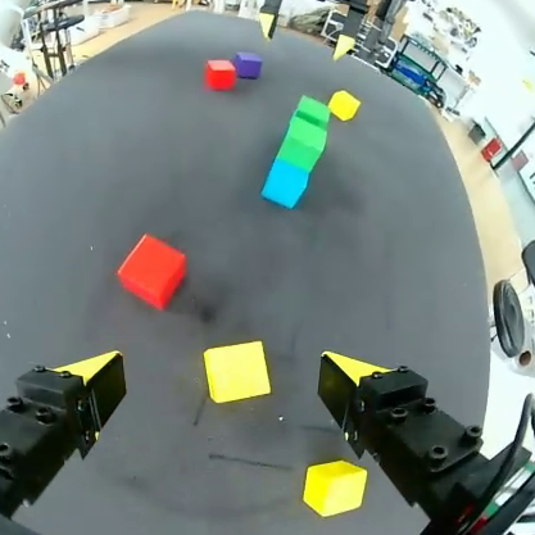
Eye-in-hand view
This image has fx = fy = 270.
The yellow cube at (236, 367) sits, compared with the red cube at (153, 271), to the right in the photo.
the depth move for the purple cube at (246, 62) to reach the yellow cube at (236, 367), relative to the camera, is closer
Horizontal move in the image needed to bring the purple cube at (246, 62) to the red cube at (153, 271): left.
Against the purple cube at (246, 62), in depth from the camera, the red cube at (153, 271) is closer.
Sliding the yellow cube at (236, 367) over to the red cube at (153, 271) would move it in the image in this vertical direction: up.
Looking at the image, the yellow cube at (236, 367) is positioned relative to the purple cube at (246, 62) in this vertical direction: down.
